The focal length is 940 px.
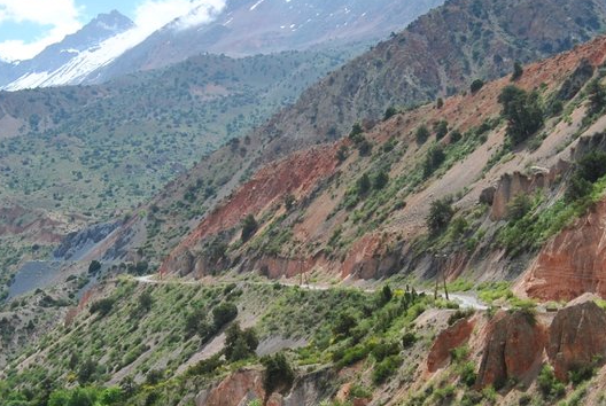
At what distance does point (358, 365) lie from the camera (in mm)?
58747

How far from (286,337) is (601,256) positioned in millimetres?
31113

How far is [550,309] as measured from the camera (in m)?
49.9

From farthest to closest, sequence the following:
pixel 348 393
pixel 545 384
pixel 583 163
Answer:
pixel 583 163 > pixel 348 393 > pixel 545 384

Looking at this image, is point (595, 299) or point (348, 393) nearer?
point (595, 299)

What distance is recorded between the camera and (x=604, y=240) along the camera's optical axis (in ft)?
182

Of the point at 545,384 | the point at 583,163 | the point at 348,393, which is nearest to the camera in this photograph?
the point at 545,384

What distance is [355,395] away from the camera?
55.3m

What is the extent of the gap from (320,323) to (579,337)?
34535 millimetres

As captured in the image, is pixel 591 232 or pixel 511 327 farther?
pixel 591 232

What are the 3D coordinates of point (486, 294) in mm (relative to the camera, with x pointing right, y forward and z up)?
(12262, 63788, -6156)

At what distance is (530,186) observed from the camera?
2904 inches

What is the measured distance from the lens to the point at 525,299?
57.5m

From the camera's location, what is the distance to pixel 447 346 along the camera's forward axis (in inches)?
2048

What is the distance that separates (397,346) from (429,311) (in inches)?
174

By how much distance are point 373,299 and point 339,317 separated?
9.94ft

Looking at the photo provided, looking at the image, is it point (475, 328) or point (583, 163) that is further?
point (583, 163)

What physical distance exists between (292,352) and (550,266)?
22.5m

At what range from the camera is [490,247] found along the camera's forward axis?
70.5 metres

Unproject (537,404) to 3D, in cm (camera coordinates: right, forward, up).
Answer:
(1077, 4378, -929)

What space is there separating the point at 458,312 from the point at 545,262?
8316 millimetres

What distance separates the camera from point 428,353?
174 ft

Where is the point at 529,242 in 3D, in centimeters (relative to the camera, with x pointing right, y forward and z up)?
(1555, 6549, -275)
